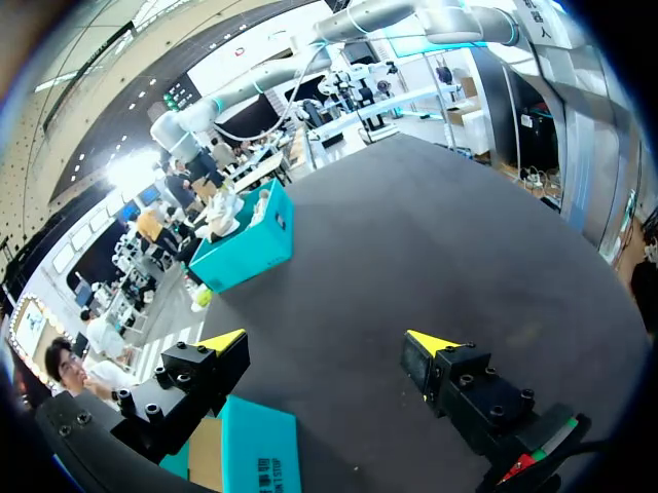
The photo places the spot at (170,335) at a depth of 84.5 in.
The depth of the spot at (304,160) is 103.7 in.
The estimated depth of the spot at (352,155) from the camera is 40.6 in.
In this photo, of the spot at (326,166) and the spot at (229,274), the more distant one is the spot at (326,166).
Going straight from the spot at (326,166) to the spot at (223,306) covers 32.6 in.
